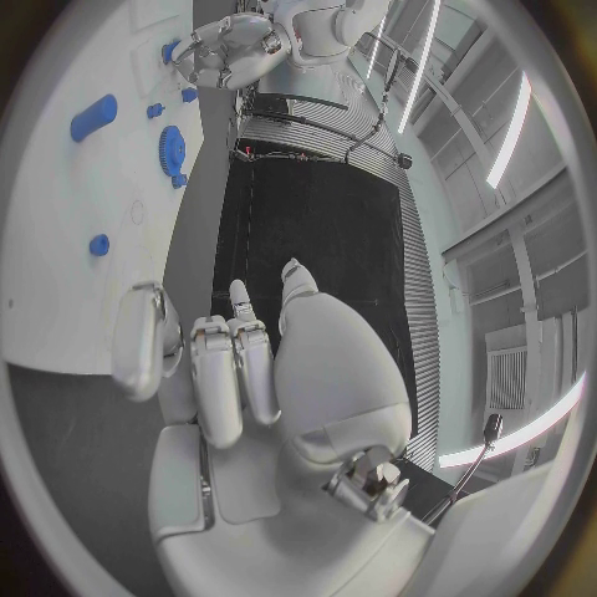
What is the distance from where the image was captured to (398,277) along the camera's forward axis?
1131mm

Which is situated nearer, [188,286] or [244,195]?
[188,286]

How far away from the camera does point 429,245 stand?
1368 millimetres

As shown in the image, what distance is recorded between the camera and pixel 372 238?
3.547ft

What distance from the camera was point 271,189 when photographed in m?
0.92

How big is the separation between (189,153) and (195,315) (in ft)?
0.97

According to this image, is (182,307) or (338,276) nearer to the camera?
(182,307)

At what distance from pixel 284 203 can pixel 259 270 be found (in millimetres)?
359

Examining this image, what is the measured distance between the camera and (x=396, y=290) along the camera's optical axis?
111.4 cm

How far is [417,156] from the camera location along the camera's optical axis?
1739 millimetres

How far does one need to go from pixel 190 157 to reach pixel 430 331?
1789 mm

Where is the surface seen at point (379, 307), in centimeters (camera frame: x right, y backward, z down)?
(59.9, -106.0, 5.6)

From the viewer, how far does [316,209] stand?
982mm

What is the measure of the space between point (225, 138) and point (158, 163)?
17.56 inches

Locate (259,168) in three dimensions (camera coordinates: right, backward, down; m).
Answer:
(-0.206, -0.911, -0.640)

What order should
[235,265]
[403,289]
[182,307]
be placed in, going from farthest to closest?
1. [403,289]
2. [235,265]
3. [182,307]

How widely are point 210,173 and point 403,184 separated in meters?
1.83

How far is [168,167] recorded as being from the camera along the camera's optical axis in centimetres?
16.9

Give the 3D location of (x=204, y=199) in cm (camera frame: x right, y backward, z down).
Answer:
(-23.0, -37.6, -20.6)

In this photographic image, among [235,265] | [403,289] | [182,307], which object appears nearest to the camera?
[182,307]

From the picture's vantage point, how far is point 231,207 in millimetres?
861

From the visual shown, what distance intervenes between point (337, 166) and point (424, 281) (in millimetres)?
1113

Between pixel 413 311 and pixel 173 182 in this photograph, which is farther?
pixel 413 311
